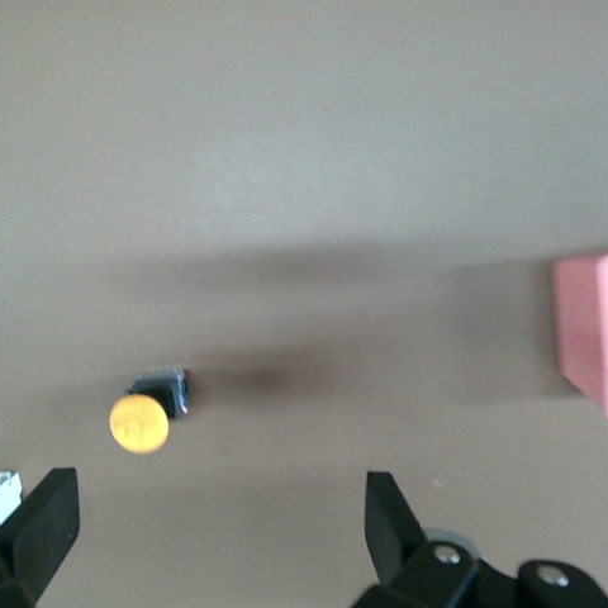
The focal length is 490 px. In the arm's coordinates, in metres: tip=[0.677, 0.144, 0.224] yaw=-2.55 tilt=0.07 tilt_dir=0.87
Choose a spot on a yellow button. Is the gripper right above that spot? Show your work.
Yellow button: pixel (138, 421)
Where the gripper would land: (262, 343)
Offset right in the picture ≈ -0.076 m
Offset up in the picture ≈ -0.033 m
Picture right, in the arm's axes = (cos(yaw), sin(yaw)) = (cos(-2.55), sin(-2.55)) = (-0.830, -0.558)
Picture up, in the arm's axes = (-sin(yaw), cos(yaw)) = (0.558, -0.830)
Move = offset right × picture right + offset up × picture up = -0.076 × (-0.830, -0.558) + (-0.033) × (0.558, -0.830) = (0.045, 0.070) m
Target = tip + move = (0.677, 0.144) + (0.045, 0.070) = (0.722, 0.214) m
Length of the move = √(0.045² + 0.070²) = 0.083 m
Lined up (within 0.02 m)? 0.083 ≥ 0.02, so no
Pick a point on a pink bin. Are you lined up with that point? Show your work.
Pink bin: pixel (606, 294)
Where the gripper would land: (262, 343)
Offset right in the picture ≈ 0.215 m
Offset up in the picture ≈ 0.046 m
Picture right, in the arm's axes = (cos(yaw), sin(yaw)) = (cos(-2.55), sin(-2.55)) = (-0.830, -0.558)
Picture up, in the arm's axes = (-sin(yaw), cos(yaw)) = (0.558, -0.830)
Move = offset right × picture right + offset up × picture up = 0.215 × (-0.830, -0.558) + 0.046 × (0.558, -0.830) = (-0.153, -0.158) m
Target = tip + move = (0.677, 0.144) + (-0.153, -0.158) = (0.524, -0.014) m
Length of the move = √((-0.153)² + (-0.158)²) = 0.220 m
Lined up (within 0.02 m)? 0.220 ≥ 0.02, so no
